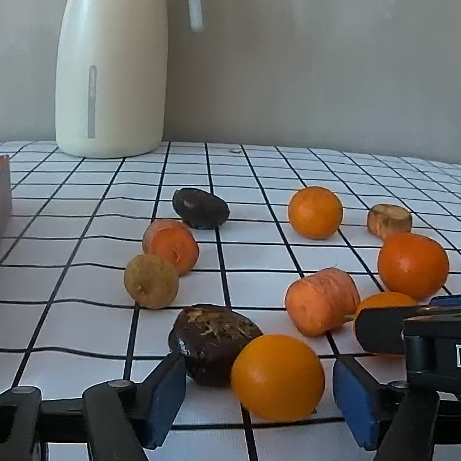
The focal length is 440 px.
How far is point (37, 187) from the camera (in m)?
0.360
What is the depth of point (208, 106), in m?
0.561
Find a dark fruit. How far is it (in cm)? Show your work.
Position in the image: (197, 208)
Edge pixels: (172, 200), (226, 219)
Apparent size = sqrt((226 - 172)^2 + (219 - 200)^2) = 57 px
True size: about 4.1 cm
Distance = focal length * true size / apparent size = 440 * 4.1 / 57 = 31.6 cm
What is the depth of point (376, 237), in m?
0.330
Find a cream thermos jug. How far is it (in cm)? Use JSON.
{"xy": [110, 95], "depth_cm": 42.1}
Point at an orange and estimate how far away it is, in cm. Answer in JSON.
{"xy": [278, 382], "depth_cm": 14.1}
